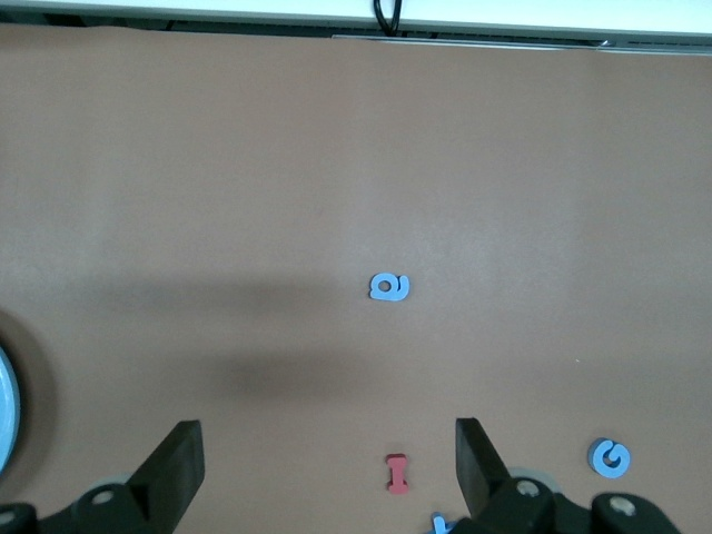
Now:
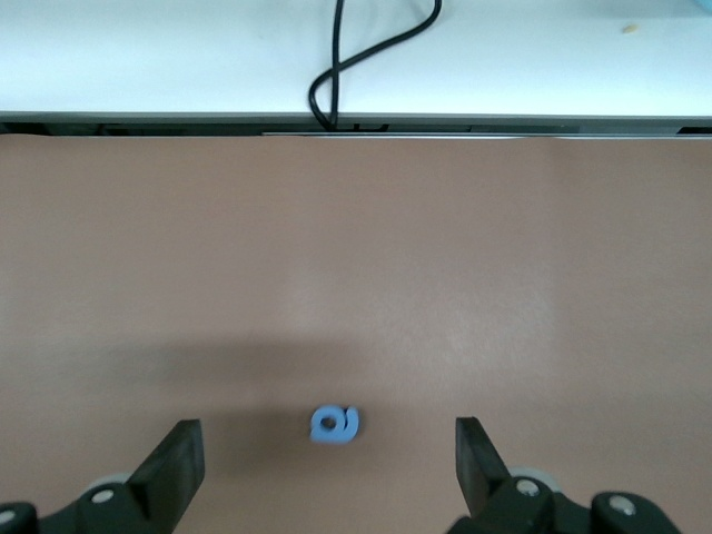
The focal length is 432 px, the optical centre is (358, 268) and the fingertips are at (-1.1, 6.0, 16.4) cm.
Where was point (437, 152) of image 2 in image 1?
[487, 61]
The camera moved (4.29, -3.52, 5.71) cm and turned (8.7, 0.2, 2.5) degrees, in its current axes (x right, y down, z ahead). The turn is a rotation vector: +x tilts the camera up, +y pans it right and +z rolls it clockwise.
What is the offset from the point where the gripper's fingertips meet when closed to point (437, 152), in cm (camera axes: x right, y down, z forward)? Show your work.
Match in image 1: (487, 61)
Lens distortion: small
Without the rotation = (487, 61) rotated by (-8.7, -0.2, -2.5) degrees = (471, 132)
Shift in x = 471 - 437 = 34 px
Pixels from centre = 471 - 358 = 113 px
Depth = (focal length × move right - pixels from centre × move ahead) / shift = (432 × 4.29 - 113 × 5.71) / 34 = (1853.28 - 645.23) / 34 = 1208.05 / 34 = 35.5 cm
Right of the camera = (x - centre x) × depth / focal length = (437 - 358) × 35.5 / 432 = 6.5 cm
Down from the camera = (y - centre y) × depth / focal length = (152 - 268) × 35.5 / 432 = -9.5 cm
From the fingertips = (right, down, depth) - fingertips = (6.5, -9.5, 35.5) - (-1.1, 6.0, 16.4) = (7.6, -15.5, 19.1) cm
If I closed now, would that point be between the fingertips? no
